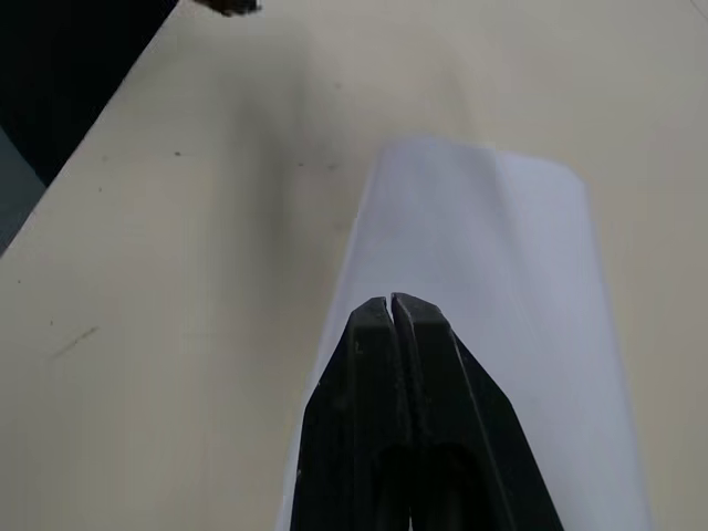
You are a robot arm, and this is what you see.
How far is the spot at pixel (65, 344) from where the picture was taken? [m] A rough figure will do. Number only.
0.15
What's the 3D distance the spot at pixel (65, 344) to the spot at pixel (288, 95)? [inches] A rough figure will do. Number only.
6
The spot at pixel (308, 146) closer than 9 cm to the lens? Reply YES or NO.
NO
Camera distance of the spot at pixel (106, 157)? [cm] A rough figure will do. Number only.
21
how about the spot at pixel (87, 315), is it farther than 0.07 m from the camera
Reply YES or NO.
YES
